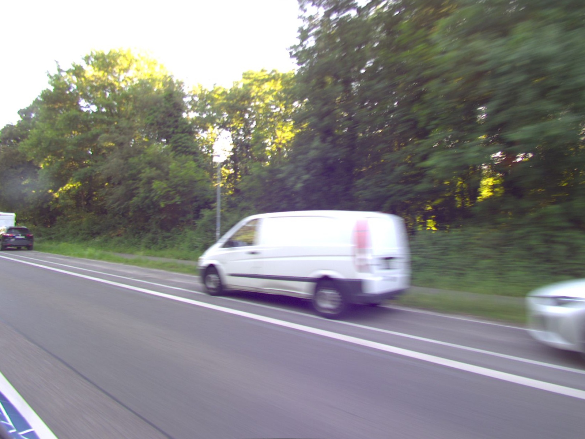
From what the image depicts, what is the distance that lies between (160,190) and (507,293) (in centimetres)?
1812

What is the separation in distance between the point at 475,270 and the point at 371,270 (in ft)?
21.3

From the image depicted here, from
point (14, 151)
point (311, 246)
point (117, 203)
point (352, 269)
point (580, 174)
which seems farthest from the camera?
point (14, 151)

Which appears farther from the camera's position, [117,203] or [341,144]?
[117,203]

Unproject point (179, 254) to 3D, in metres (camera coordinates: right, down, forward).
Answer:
(-6.18, 1.87, 19.89)

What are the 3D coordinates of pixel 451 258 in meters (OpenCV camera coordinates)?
(5.01, 1.18, 11.59)

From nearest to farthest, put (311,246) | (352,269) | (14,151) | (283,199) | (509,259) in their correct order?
(352,269), (311,246), (509,259), (283,199), (14,151)

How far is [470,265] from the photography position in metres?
11.1

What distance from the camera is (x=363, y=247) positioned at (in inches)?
234

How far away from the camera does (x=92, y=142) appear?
2794 centimetres

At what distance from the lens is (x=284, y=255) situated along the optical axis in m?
6.88

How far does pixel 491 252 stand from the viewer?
11083 mm

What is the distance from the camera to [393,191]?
15470 millimetres

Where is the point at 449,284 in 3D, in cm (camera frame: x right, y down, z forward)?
(451, 179, 1055)

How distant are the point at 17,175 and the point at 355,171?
34.5 meters

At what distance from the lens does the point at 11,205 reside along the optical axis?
3818 centimetres

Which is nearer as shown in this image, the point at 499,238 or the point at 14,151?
the point at 499,238

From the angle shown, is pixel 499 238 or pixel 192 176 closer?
pixel 499 238

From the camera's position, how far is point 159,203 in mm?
22020

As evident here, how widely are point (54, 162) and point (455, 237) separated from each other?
30023 mm

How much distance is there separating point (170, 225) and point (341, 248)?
19648 millimetres

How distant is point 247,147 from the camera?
34333 millimetres

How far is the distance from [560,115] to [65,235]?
38.0m
